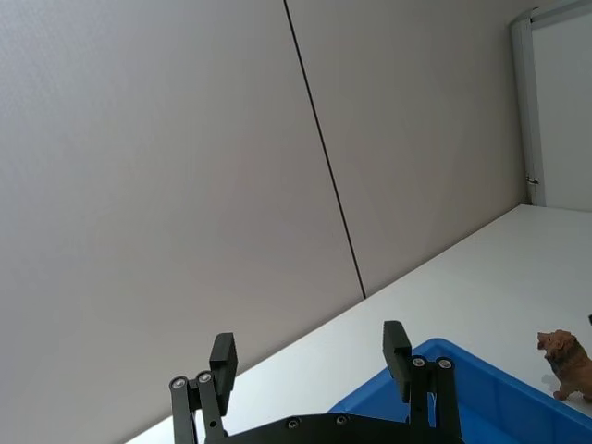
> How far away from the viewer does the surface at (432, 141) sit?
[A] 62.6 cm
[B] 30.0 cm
[A]
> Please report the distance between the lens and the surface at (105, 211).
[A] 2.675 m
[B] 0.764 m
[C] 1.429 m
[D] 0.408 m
[D]
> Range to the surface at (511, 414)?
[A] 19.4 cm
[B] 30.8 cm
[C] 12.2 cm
[B]
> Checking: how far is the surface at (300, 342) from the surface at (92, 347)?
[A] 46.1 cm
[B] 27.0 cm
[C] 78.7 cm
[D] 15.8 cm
[B]
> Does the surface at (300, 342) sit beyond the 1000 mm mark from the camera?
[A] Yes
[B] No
[B]
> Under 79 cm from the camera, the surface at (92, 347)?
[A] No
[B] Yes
[B]
